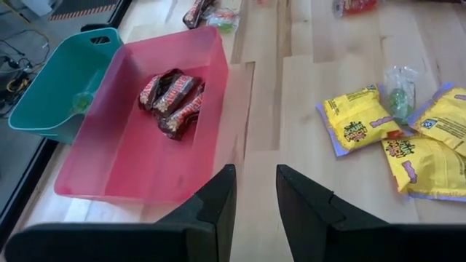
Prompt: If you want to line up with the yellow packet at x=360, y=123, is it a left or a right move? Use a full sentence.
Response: To line up with the yellow packet at x=360, y=123, the gripper must shift right.

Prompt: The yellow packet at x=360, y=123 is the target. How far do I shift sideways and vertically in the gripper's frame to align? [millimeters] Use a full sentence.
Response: To line the gripper up with the yellow packet at x=360, y=123 in its own frame, it should move 125 millimeters to the right and 21 millimeters down.

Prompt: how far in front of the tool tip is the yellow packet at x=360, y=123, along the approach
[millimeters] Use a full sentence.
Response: To be level with the yellow packet at x=360, y=123, the gripper must still advance 147 millimeters.

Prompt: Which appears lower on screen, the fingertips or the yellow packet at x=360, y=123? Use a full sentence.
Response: The fingertips are lower in the image.

